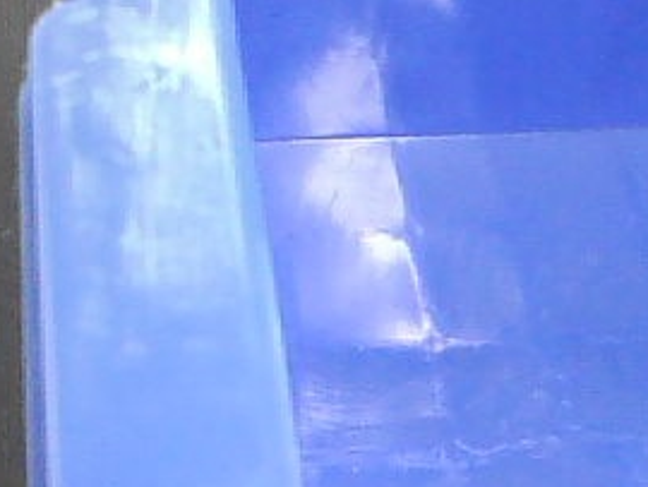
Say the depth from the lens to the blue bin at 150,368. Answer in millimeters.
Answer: It's about 104mm away.
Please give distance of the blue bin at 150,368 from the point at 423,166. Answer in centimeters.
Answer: That's roughly 22.9cm.
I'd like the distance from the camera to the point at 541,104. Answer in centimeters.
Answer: Looks like 32.4cm.
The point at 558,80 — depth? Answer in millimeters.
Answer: I'd say 316mm.
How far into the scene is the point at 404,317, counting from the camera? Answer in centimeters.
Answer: Somewhere near 30.2cm.
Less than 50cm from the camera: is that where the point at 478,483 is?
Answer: Yes.
